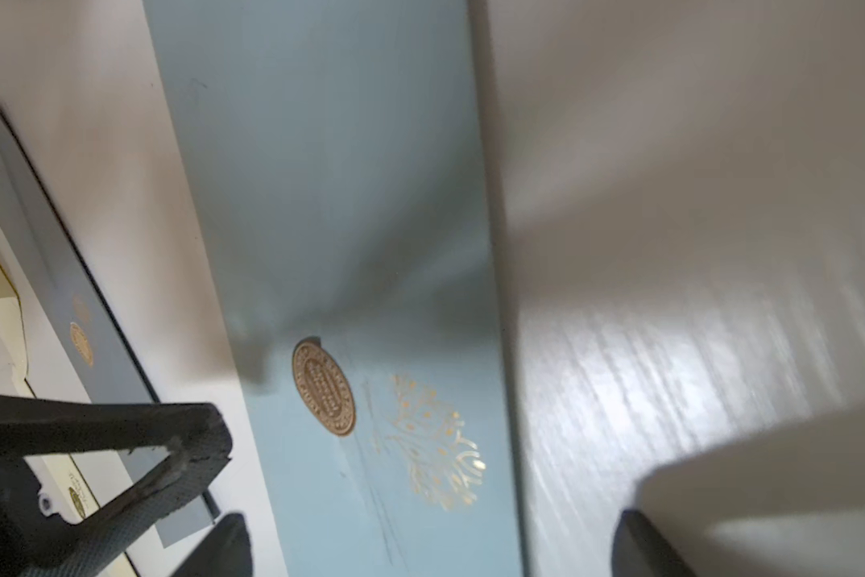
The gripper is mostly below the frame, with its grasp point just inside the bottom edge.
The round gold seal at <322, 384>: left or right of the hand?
left
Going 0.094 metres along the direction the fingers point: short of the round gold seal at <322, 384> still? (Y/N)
N
